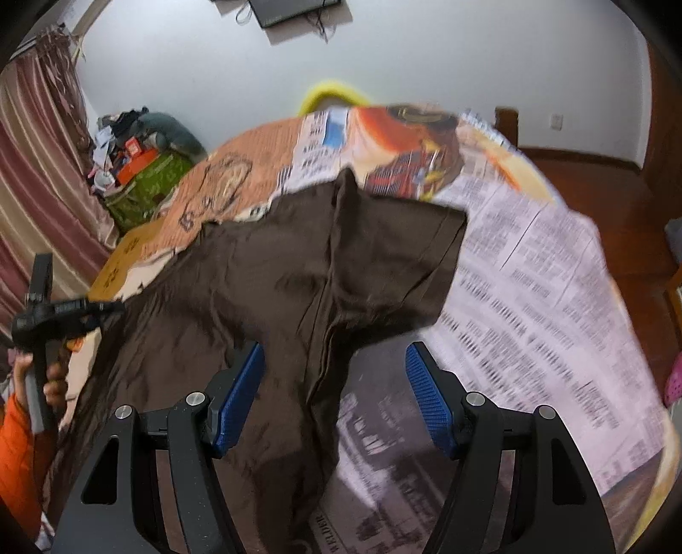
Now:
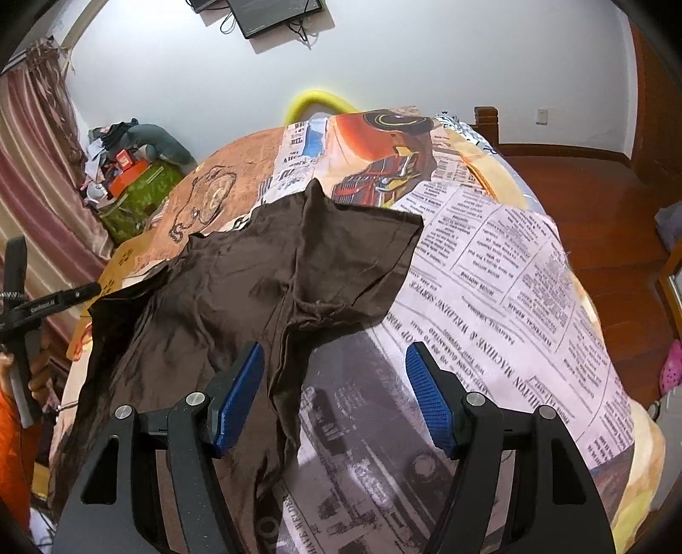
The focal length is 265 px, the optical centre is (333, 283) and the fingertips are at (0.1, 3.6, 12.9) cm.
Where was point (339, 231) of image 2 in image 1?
[376, 223]
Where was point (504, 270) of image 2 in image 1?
[556, 272]
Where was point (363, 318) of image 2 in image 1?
[416, 318]
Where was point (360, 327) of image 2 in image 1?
[412, 328]
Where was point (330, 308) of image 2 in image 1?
[382, 305]
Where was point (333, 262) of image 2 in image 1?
[373, 255]
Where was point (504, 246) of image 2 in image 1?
[553, 247]
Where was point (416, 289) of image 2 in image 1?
[467, 288]
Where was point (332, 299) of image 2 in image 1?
[381, 296]
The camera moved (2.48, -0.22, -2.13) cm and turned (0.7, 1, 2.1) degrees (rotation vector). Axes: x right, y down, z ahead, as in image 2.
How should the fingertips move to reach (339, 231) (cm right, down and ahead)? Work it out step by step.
Same point in image 1: (376, 223)
Lens distortion: small
Corrected for the turn = (376, 223) rotated by (-0.7, -1, -2.1) degrees = (369, 225)
Shift in x = 369 - 339 = 30 px
Pixels from centre = 369 - 333 = 36 px
Depth = (focal length * move right - pixels from centre * move ahead) / shift = (265 * 2.48 - 36 * (-2.13)) / 30 = (657.2 - (-76.68)) / 30 = 733.88 / 30 = 24.5 cm
Right of the camera = (x - centre x) * depth / focal length = (339 - 333) * 24.5 / 265 = 0.6 cm
Down from the camera = (y - centre y) * depth / focal length = (231 - 283) * 24.5 / 265 = -4.8 cm
Offset = (right, down, depth) - fingertips = (0.6, -4.8, 24.5) - (0.1, 3.6, 12.9) = (0.5, -8.4, 11.6) cm
Between the fingers? no
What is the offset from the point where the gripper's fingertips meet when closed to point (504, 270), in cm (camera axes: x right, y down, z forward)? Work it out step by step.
Same point in image 1: (556, 272)
Lens distortion: too large to triangulate
Estimated depth ≈ 14.1 cm
Right of the camera ≈ 10.8 cm
Down from the camera ≈ -0.8 cm
Offset = (right, down, depth) - fingertips = (10.8, -0.8, 14.1) - (0.1, 3.6, 12.9) = (10.7, -4.4, 1.2) cm
Between the fingers? no
